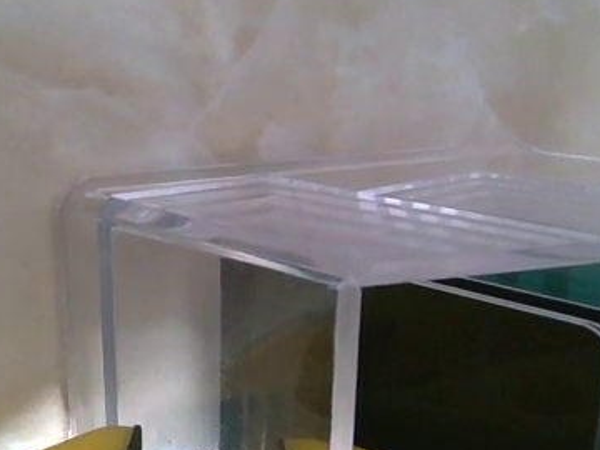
Input: At what distance from the camera does the surface at 177,280 appear?
[a] 2cm
[b] 11cm
[c] 23cm
[d] 5cm
Output: [b]
Input: How far is the surface at 244,184 from me, looking through this camera?
[a] 23cm
[b] 11cm
Output: [b]
Input: Which is closer: the surface at 44,99, the surface at 350,30?
[a] the surface at 44,99
[b] the surface at 350,30
Output: [a]
Input: How far into the scene is the surface at 160,75, counting from the camera?
[a] 19cm
[b] 10cm
Output: [b]
